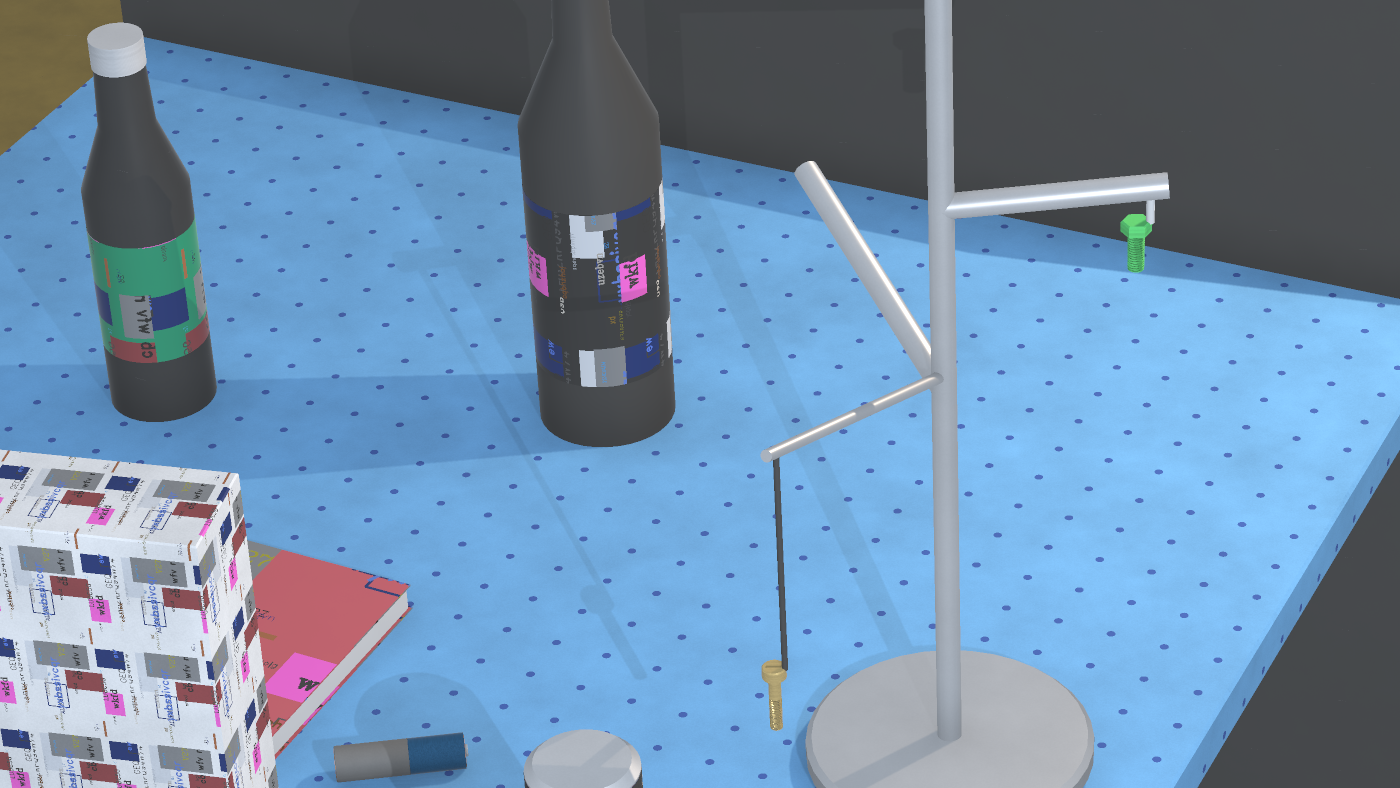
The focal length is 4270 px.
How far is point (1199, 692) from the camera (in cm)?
215.6
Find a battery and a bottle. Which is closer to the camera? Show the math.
Battery: pixel (400, 757), depth ≈ 211.8 cm
Bottle: pixel (143, 243), depth ≈ 233.7 cm
Depths: 211.8 < 233.7
Closer to the camera: battery
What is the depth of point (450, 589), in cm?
225.8
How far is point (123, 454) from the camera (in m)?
2.38
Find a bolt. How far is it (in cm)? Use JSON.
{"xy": [774, 679], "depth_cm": 192.9}
